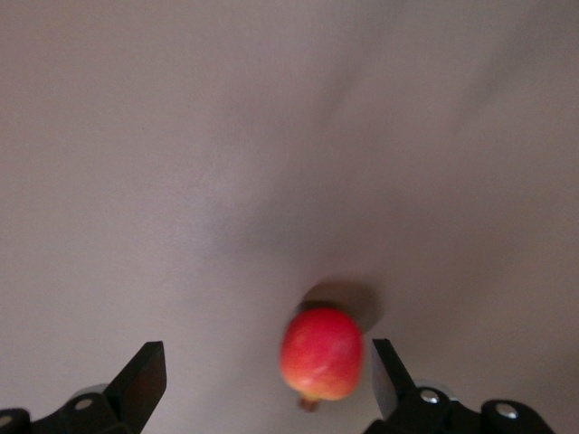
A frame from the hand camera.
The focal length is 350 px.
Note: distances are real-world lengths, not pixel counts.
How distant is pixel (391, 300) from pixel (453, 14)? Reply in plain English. The 3D distance between pixel (453, 14) and pixel (391, 300) comes to 232 millimetres.
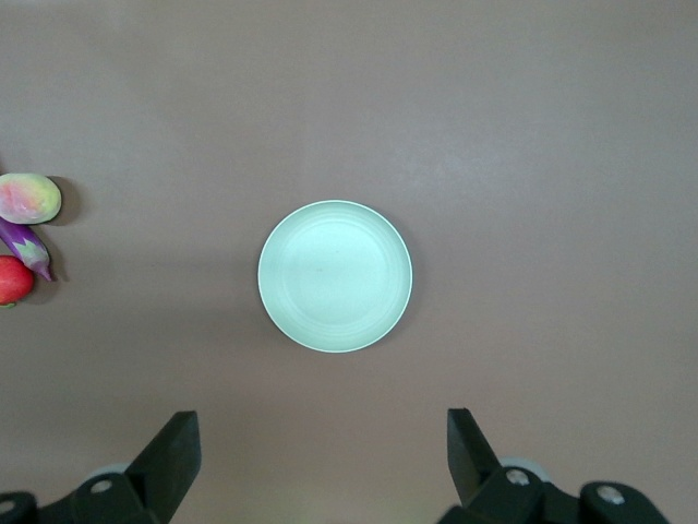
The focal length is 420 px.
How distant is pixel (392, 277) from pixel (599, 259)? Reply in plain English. The 3D distance between pixel (599, 259) and pixel (392, 277) comes to 305 millimetres.
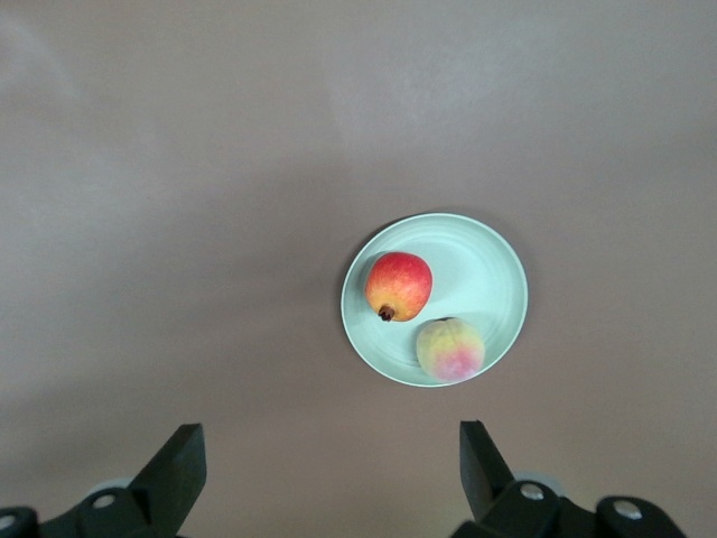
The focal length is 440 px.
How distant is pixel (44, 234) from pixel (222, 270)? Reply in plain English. The 3D distance between pixel (222, 270) and pixel (44, 234) comes to 225 millimetres.
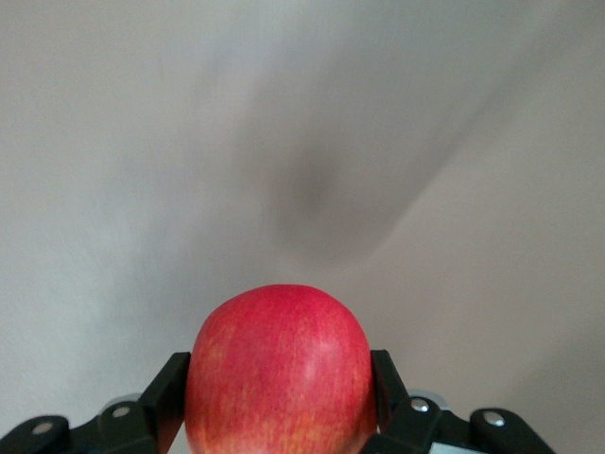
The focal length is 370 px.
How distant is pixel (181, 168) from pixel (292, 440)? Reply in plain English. The 3D distance between pixel (292, 440) and pixel (181, 168) comes to 155 millimetres.
